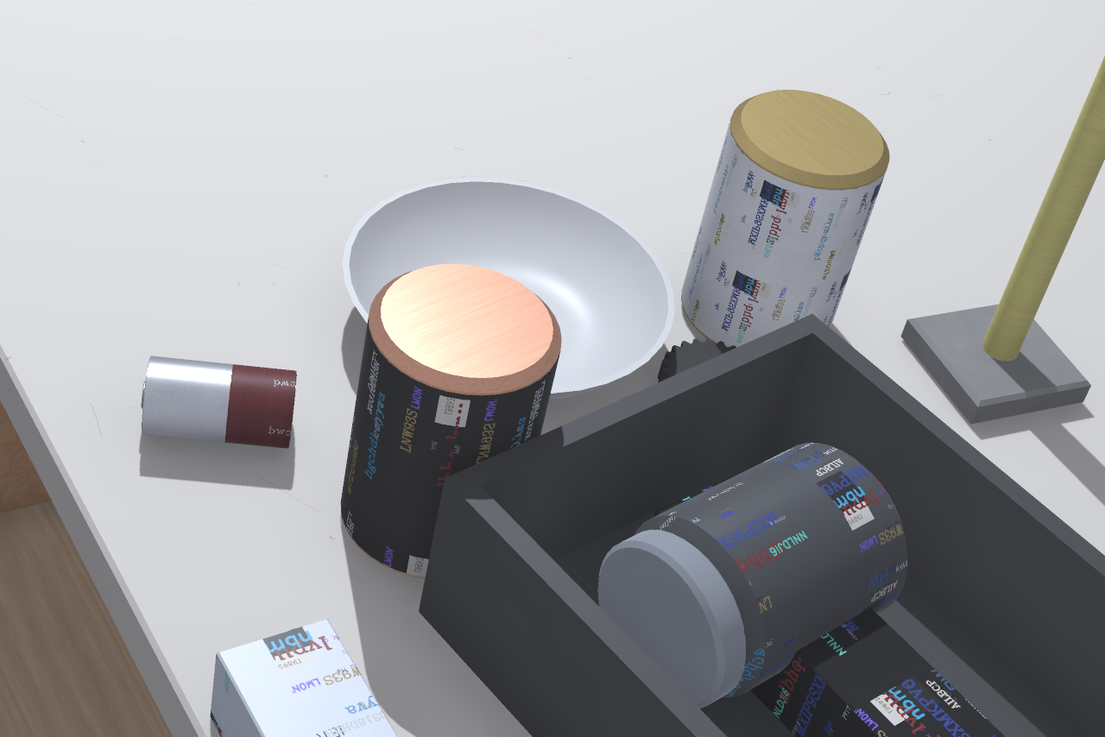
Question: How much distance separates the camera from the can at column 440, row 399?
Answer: That's 71.3 centimeters.

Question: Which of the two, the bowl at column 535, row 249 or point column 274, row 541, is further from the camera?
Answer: That would be the bowl at column 535, row 249.

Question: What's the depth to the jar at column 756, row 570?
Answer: 71.4 centimeters.

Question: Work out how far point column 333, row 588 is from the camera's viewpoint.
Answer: Estimated at 76.9 centimeters.

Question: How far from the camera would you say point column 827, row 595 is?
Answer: Roughly 73.2 centimeters from the viewpoint.

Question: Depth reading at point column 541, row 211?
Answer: Point column 541, row 211 sits about 94.0 centimeters away.

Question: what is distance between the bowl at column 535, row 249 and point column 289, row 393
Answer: ~18.2 centimeters

